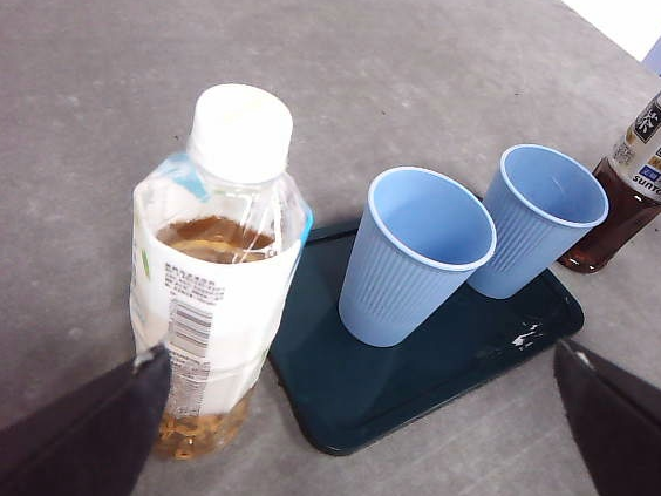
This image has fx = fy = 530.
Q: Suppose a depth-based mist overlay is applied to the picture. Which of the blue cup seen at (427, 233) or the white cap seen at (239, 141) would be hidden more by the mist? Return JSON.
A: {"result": "the blue cup"}
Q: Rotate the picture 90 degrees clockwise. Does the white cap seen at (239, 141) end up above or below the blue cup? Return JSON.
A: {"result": "above"}
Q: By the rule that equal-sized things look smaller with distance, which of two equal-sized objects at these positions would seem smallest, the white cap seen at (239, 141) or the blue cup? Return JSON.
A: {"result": "the blue cup"}
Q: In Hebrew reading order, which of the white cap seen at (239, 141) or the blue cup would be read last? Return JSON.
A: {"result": "the white cap"}
